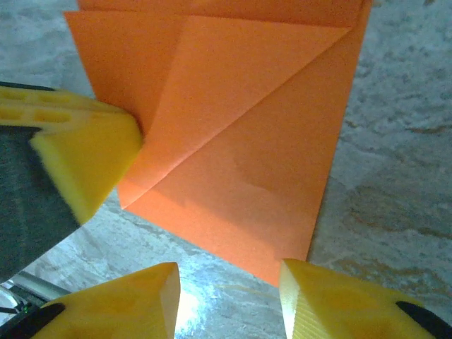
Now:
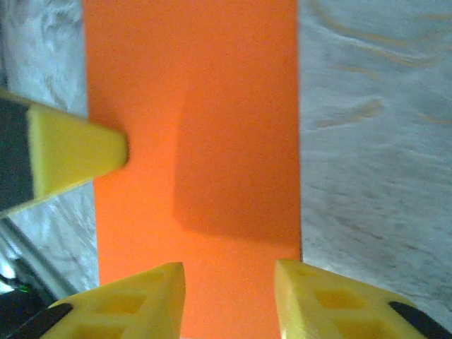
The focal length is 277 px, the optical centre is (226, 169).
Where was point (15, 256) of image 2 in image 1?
[12, 285]
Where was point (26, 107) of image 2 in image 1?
moved
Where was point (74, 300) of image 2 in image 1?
on the gripper
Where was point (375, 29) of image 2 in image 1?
out of view
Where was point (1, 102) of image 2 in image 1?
moved
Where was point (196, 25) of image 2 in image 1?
out of view
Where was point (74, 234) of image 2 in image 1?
hidden
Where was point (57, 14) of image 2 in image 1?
out of view
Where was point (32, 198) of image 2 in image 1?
moved
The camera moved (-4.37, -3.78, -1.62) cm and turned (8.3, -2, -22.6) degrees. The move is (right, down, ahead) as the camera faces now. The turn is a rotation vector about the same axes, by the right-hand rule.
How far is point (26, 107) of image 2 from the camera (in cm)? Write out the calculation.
In image 1: it moved, so can't triangulate
Estimated depth ≈ 10.1 cm
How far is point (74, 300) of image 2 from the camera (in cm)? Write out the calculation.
In image 1: it moves with the camera, so can't triangulate
Estimated depth ≈ 6.7 cm
